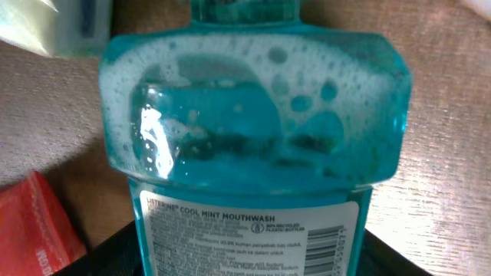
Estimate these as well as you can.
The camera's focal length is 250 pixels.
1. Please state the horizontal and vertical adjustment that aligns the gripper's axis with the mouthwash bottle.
right by 0.003 meters, up by 0.057 meters
